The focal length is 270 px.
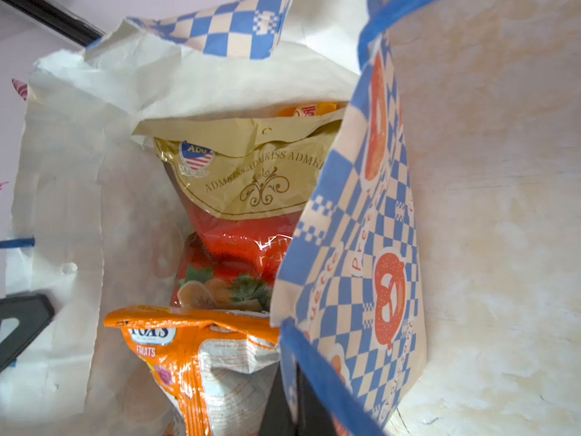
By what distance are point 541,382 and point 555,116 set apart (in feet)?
0.664

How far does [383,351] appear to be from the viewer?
0.158 meters

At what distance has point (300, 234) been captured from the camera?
0.268 ft

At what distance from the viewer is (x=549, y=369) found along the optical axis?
0.667ft

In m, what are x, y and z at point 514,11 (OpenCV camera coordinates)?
(0.218, -0.188, 0.255)

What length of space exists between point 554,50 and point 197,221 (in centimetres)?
33.3

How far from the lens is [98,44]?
0.453 feet

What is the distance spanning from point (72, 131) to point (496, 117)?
34.6cm

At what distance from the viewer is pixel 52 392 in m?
0.200

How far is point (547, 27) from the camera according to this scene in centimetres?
23.7

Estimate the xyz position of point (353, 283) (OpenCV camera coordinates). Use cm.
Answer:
(2.9, 2.7, 12.2)

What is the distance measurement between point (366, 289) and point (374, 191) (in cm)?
4.8

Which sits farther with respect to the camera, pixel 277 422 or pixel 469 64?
pixel 469 64

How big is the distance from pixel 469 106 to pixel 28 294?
1.277 feet

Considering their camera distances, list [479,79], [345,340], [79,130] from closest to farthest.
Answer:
1. [345,340]
2. [79,130]
3. [479,79]

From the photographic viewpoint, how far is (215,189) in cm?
19.0

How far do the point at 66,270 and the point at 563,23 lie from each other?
442 millimetres

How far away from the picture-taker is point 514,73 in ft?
0.811

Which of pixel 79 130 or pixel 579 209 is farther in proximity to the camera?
pixel 579 209

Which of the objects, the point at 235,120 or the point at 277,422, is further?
the point at 235,120

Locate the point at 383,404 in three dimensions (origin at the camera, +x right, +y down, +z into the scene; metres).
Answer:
(0.058, 0.109, 0.169)

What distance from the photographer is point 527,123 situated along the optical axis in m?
0.235

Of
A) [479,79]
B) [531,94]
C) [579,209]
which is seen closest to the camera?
[579,209]
